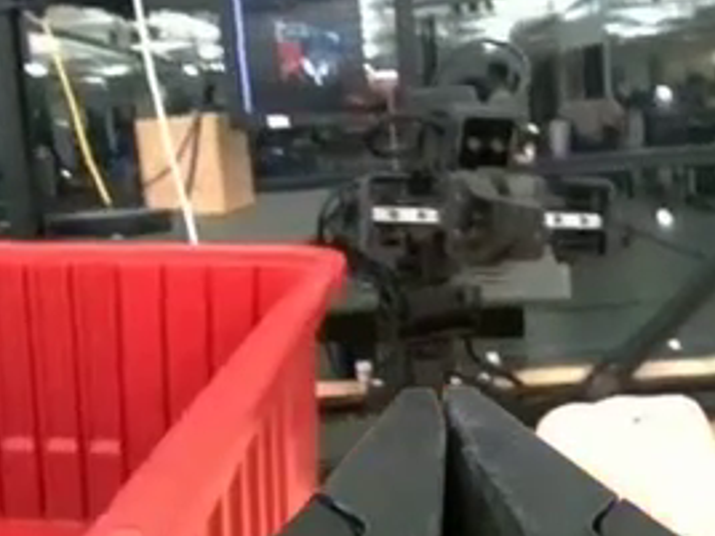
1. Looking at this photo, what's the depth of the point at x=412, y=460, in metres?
About 0.081m.
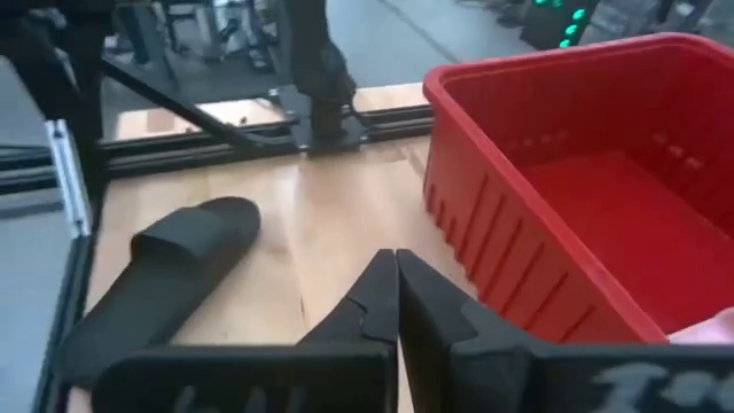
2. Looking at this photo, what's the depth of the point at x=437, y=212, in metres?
About 0.534m.
